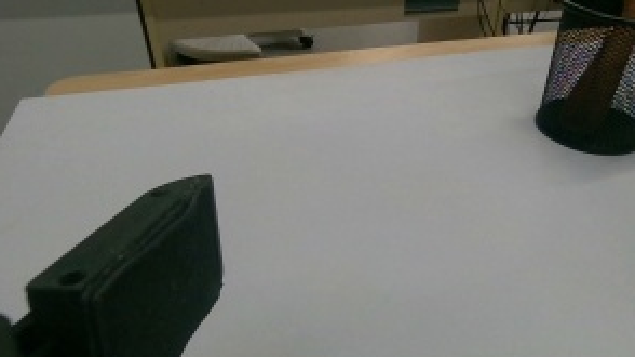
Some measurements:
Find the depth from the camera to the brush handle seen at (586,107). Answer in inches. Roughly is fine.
13 inches
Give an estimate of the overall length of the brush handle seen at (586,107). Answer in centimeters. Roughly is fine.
7 centimeters
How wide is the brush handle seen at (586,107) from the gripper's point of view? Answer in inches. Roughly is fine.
1 inch
